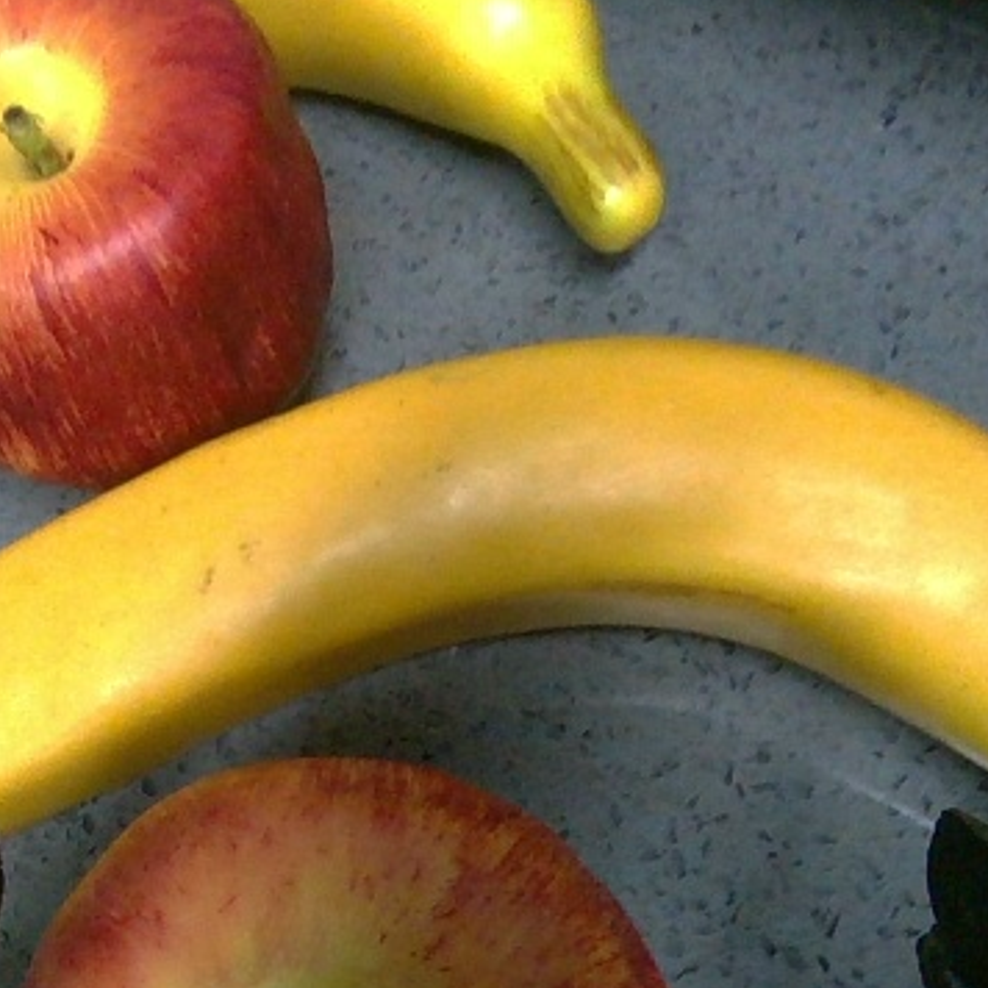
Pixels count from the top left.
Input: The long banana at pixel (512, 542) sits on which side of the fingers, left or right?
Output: Right, that's it.
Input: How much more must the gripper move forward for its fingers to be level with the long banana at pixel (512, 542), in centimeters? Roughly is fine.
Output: 5 centimeters.
